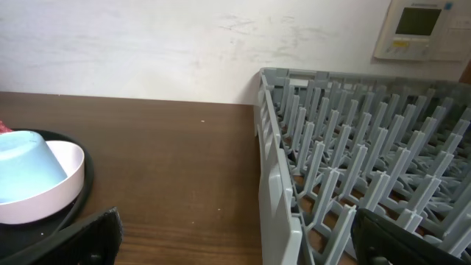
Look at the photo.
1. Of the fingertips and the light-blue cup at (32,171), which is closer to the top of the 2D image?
the light-blue cup at (32,171)
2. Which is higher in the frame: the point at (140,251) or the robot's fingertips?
the robot's fingertips
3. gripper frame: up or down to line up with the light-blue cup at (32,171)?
down
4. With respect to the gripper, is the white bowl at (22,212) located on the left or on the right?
left
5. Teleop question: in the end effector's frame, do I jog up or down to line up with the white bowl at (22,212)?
down
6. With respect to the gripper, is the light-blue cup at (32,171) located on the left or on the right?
left
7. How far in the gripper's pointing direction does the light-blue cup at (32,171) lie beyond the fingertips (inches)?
5.8 in
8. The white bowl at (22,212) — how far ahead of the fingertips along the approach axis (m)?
0.126 m
